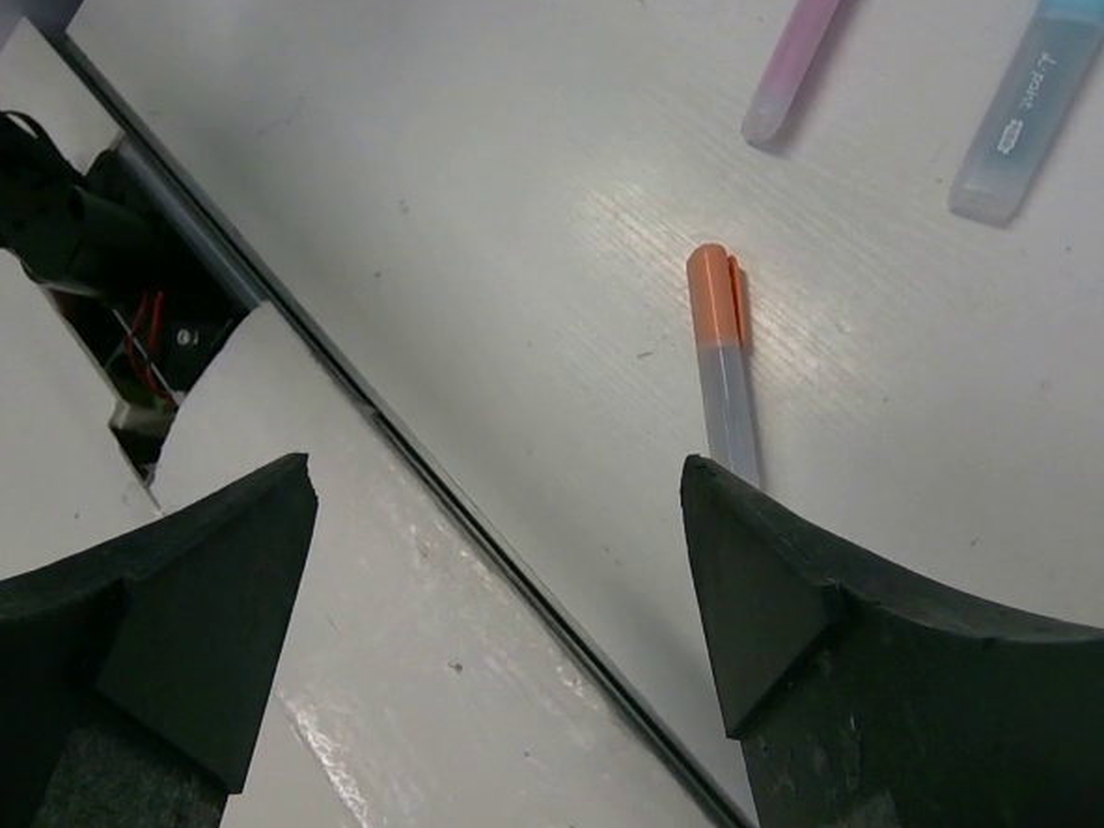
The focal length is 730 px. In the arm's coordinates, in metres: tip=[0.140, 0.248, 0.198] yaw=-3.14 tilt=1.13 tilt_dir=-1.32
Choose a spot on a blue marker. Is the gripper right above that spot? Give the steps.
Blue marker: at (1056, 53)
Going straight down, the gripper lands at: (708, 502)
Error right in the image ~ 0.136 m
Error up in the image ~ 0.159 m
Image right, in the arm's axes = (cos(yaw), sin(yaw)) = (cos(-3.14), sin(-3.14)) = (-1.000, -0.002)
Image up, in the arm's axes = (-sin(yaw), cos(yaw)) = (0.002, -1.000)
Move = error right * image right + error up * image up = 0.136 * (-1.000, -0.002) + 0.159 * (0.002, -1.000) = (-0.136, -0.159) m
Target = tip + move = (0.140, 0.248) + (-0.136, -0.159) = (0.004, 0.089) m
Distance to move = sqrt((-0.136)**2 + (-0.159)**2) = 0.209 m
Lined up (within 0.02 m)? 0.209 >= 0.02, so no
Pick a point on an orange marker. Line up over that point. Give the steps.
Orange marker: at (717, 280)
Going straight down, the gripper lands at: (708, 502)
Error right in the image ~ 0.011 m
Error up in the image ~ 0.090 m
Image right, in the arm's axes = (cos(yaw), sin(yaw)) = (cos(-3.14), sin(-3.14)) = (-1.000, -0.002)
Image up, in the arm's axes = (-sin(yaw), cos(yaw)) = (0.002, -1.000)
Move = error right * image right + error up * image up = 0.011 * (-1.000, -0.002) + 0.090 * (0.002, -1.000) = (-0.011, -0.090) m
Target = tip + move = (0.140, 0.248) + (-0.011, -0.090) = (0.129, 0.158) m
Distance to move = sqrt((-0.011)**2 + (-0.090)**2) = 0.091 m
Lined up to begin with (within 0.02 m)? 0.091 >= 0.02, so no
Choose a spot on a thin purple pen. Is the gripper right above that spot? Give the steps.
Thin purple pen: at (787, 56)
Going straight down, the gripper lands at: (708, 502)
Error right in the image ~ 0.046 m
Error up in the image ~ 0.183 m
Image right, in the arm's axes = (cos(yaw), sin(yaw)) = (cos(-3.14), sin(-3.14)) = (-1.000, -0.002)
Image up, in the arm's axes = (-sin(yaw), cos(yaw)) = (0.002, -1.000)
Move = error right * image right + error up * image up = 0.046 * (-1.000, -0.002) + 0.183 * (0.002, -1.000) = (-0.046, -0.183) m
Target = tip + move = (0.140, 0.248) + (-0.046, -0.183) = (0.094, 0.065) m
Distance to move = sqrt((-0.046)**2 + (-0.183)**2) = 0.189 m
Lined up (within 0.02 m)? 0.189 >= 0.02, so no
